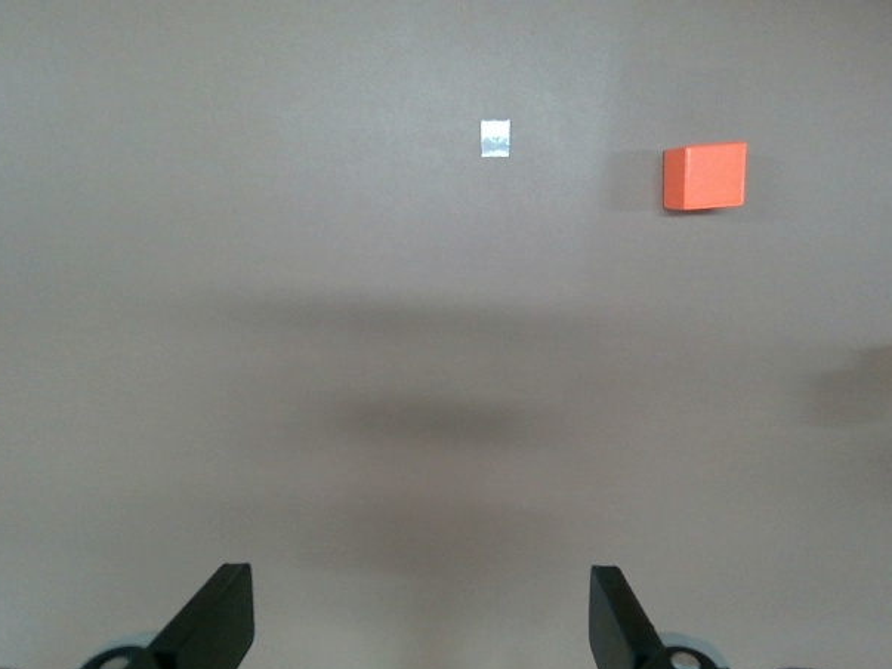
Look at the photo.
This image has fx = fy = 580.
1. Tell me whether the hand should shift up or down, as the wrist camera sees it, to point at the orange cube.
Up
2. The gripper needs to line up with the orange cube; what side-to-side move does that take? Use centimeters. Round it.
21 centimetres to the right
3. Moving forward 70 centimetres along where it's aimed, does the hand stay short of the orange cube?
No
